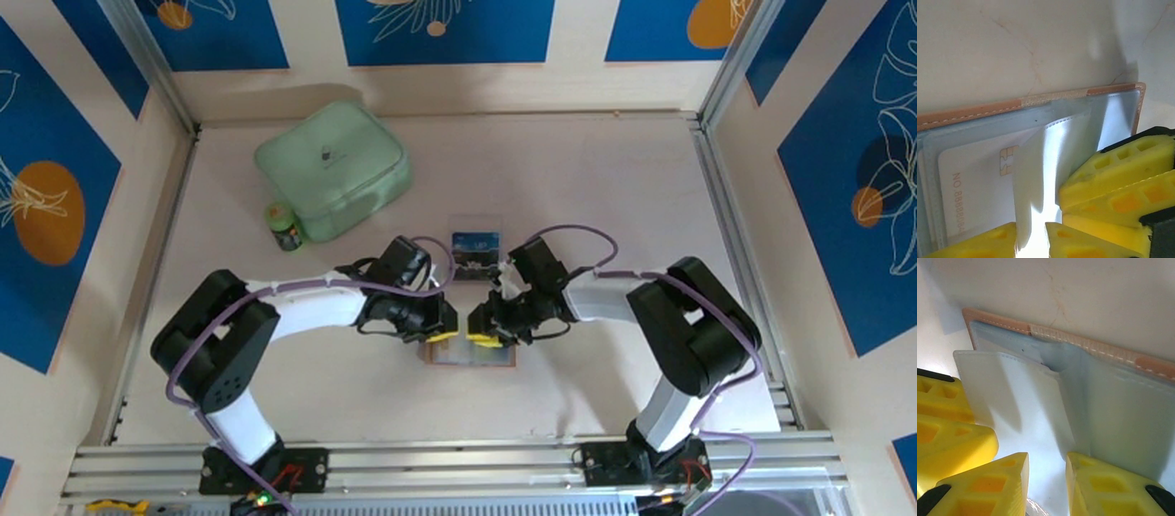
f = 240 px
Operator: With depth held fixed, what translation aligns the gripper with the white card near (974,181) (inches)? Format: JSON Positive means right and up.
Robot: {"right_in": -0.9, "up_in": 0.8}
